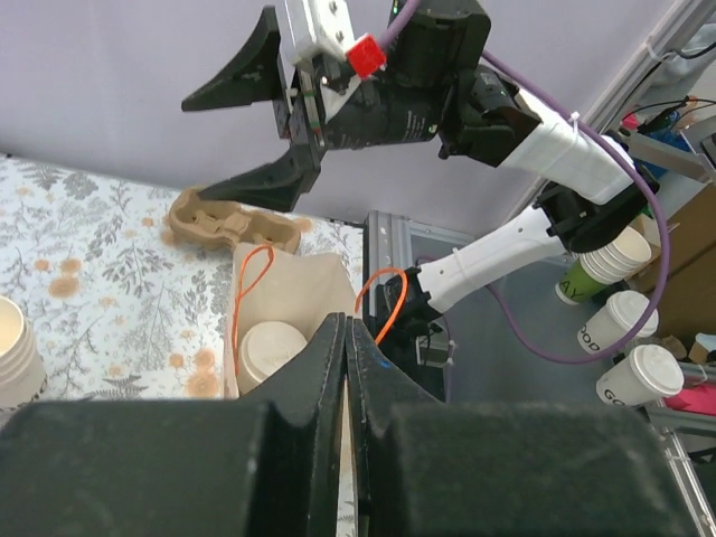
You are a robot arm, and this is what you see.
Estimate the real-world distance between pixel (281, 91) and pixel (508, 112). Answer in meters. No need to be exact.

0.19 meters

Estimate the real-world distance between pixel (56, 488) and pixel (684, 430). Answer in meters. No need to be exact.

1.01 meters

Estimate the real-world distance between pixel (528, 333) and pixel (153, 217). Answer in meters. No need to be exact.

0.73 meters

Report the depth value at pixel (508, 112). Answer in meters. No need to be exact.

0.36 meters

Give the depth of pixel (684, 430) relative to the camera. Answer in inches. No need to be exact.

31 inches

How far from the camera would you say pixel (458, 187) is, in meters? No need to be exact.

0.88 meters

